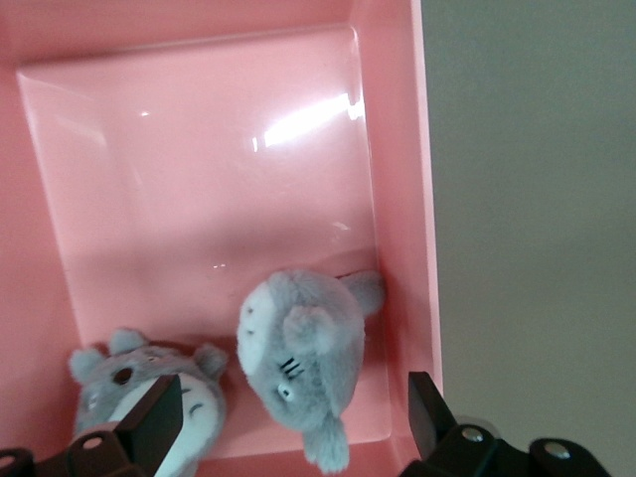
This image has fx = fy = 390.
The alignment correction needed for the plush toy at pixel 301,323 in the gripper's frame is 0.2 centimeters to the right and 1.5 centimeters up.
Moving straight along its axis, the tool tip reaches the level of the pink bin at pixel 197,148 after 10.1 centimeters.
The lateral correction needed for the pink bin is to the left.
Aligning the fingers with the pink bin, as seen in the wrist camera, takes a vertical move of 10.9 centimeters up.
